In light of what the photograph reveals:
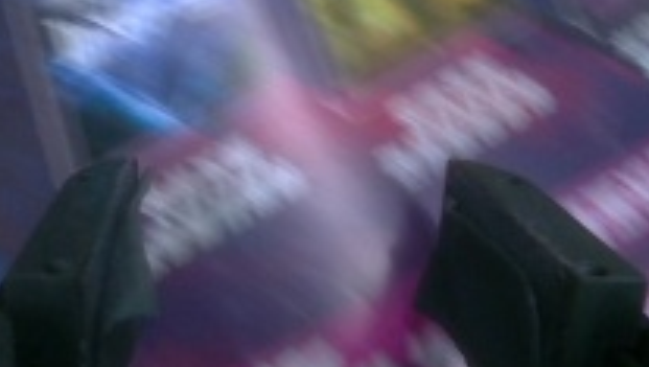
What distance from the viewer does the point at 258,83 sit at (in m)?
0.12

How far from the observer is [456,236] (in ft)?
0.30

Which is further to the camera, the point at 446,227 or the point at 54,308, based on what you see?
the point at 446,227

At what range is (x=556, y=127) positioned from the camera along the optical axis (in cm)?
12.6

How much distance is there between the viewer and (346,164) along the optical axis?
121 mm

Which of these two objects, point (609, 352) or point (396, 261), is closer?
point (609, 352)

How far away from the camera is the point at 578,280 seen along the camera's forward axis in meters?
0.07

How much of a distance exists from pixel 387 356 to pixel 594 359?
0.145ft

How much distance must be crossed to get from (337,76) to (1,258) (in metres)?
0.07

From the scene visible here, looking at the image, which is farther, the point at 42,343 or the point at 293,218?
the point at 293,218

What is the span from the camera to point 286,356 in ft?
0.36

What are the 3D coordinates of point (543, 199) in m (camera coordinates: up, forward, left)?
(-0.002, 0.087, -0.026)

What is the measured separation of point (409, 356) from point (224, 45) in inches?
2.46

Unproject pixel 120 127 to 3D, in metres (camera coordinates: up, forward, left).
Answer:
(0.010, 0.117, 0.036)

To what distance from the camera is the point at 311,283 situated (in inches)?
4.51

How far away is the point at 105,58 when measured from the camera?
0.12 m

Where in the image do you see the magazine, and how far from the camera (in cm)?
(440, 20), 13.0 cm

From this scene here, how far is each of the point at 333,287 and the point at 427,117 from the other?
0.04 meters
